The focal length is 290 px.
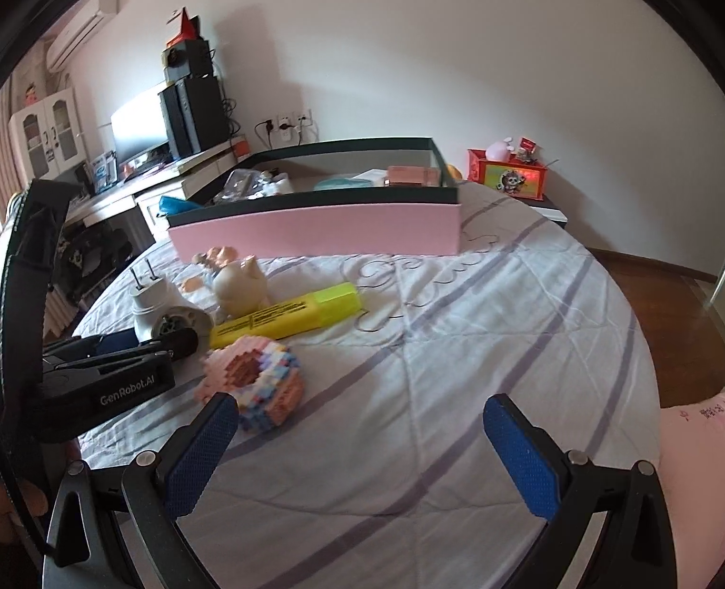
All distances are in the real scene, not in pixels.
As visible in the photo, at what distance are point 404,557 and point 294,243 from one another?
0.781 ft

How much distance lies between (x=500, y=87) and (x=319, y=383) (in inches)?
57.26

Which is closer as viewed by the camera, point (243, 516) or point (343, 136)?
point (243, 516)

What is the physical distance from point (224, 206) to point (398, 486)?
0.818 ft

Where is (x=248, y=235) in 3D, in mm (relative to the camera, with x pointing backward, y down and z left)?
(-249, -54, 103)

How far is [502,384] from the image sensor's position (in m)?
0.136

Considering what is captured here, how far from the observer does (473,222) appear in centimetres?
27.6

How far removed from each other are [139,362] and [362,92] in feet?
4.542

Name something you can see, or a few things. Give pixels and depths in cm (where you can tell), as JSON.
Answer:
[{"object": "pink pillow", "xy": [698, 440]}, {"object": "doughnut", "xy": [255, 378], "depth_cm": 13.7}]

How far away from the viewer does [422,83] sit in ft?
3.420

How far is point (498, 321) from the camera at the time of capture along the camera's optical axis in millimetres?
170

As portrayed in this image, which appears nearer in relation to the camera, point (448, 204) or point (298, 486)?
point (298, 486)

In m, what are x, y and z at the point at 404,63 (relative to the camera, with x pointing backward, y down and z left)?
(-0.993, -1.026, -0.189)

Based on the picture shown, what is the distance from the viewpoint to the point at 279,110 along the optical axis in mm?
1183

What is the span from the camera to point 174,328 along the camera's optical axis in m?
0.168

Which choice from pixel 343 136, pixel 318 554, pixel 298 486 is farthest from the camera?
pixel 343 136

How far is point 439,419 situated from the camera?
127 mm

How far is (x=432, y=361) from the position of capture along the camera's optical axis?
0.506 feet
